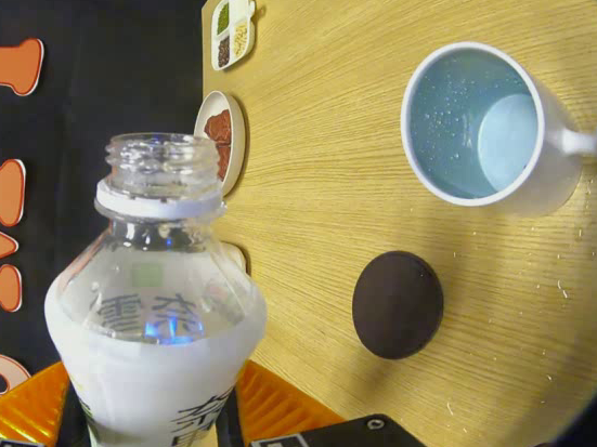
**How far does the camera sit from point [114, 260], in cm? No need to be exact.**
approx. 8 cm

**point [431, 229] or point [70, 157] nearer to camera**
point [431, 229]

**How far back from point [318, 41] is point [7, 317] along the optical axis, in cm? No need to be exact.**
approx. 15 cm

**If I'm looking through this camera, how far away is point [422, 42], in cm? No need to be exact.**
approx. 27 cm

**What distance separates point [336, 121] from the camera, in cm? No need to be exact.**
approx. 39 cm

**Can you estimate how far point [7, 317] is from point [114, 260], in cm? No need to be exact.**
approx. 75 cm

